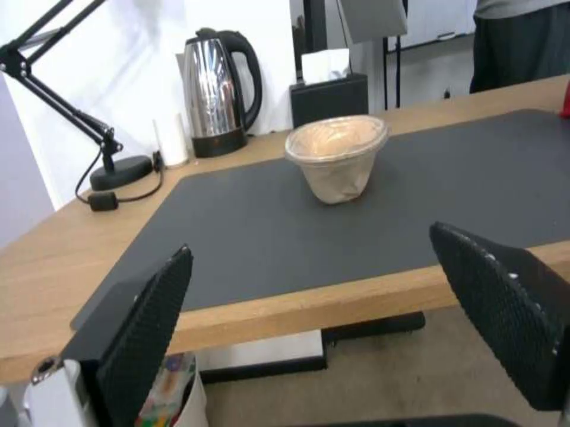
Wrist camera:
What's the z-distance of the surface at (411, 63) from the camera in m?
about 2.759 m

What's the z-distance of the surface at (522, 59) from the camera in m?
about 1.067 m

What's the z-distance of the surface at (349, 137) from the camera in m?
about 0.490 m

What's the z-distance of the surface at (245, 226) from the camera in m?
about 0.403 m

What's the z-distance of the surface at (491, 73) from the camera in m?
about 1.184 m

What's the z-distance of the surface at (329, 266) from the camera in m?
about 0.295 m

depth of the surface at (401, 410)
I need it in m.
about 1.140 m

